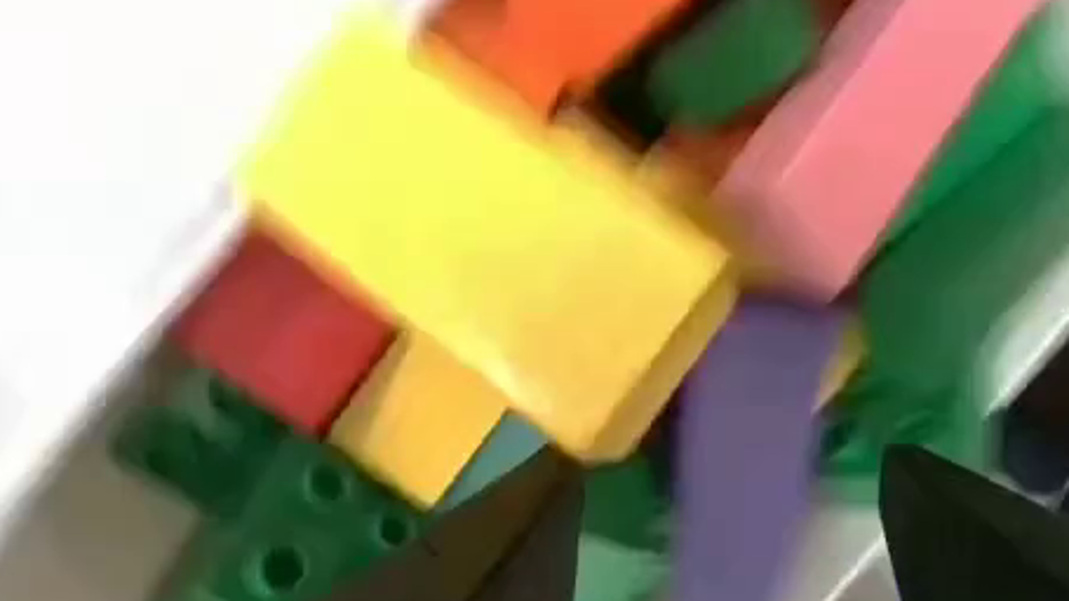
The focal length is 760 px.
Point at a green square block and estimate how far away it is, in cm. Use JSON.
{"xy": [738, 57], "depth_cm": 11.0}
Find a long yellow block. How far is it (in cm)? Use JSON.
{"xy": [494, 226], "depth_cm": 9.3}
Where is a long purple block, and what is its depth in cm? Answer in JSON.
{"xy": [743, 461], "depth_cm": 14.1}
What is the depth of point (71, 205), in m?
0.148
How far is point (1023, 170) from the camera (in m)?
0.137
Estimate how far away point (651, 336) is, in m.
0.092
